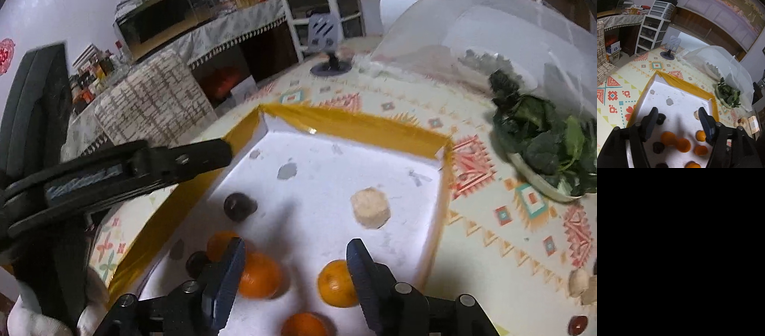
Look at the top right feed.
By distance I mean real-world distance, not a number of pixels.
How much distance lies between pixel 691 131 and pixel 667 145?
0.086 m

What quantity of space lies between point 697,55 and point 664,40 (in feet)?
3.907

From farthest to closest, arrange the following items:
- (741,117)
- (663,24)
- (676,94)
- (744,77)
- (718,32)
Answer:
(718,32), (663,24), (744,77), (741,117), (676,94)

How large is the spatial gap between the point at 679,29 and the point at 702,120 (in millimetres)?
1446

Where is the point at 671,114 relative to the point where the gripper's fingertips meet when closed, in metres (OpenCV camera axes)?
(-0.021, 0.038, 0.068)

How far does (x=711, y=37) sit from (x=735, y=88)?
1.166m

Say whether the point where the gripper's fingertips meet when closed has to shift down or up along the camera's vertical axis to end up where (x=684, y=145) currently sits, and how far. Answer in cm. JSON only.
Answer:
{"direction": "down", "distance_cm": 8.5}

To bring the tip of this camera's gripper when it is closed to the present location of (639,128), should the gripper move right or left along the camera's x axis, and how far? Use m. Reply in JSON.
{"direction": "left", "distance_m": 0.038}

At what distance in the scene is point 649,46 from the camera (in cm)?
117.8

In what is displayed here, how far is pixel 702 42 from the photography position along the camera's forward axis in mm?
748

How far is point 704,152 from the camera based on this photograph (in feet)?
0.431

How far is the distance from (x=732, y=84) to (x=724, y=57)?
183mm

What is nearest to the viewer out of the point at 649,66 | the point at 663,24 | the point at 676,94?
the point at 676,94

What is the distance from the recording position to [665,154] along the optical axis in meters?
0.119

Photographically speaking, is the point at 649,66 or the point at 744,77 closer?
the point at 649,66

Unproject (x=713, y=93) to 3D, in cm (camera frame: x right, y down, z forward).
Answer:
(15.5, 4.4, 36.1)

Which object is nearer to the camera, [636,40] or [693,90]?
[693,90]

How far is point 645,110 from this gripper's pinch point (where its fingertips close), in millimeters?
93

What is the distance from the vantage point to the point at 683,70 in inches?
14.50

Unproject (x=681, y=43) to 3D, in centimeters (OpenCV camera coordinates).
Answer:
(1.3, -43.7, 77.9)

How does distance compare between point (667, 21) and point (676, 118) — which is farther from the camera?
point (667, 21)

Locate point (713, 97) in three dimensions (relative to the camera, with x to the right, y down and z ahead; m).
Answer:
(0.119, 0.050, 0.273)

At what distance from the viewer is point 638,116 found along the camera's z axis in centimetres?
15.1

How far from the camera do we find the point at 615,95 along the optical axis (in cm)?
15.3

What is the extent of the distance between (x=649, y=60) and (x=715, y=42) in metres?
1.340

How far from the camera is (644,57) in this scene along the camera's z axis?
0.306 metres

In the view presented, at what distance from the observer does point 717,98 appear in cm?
35.2
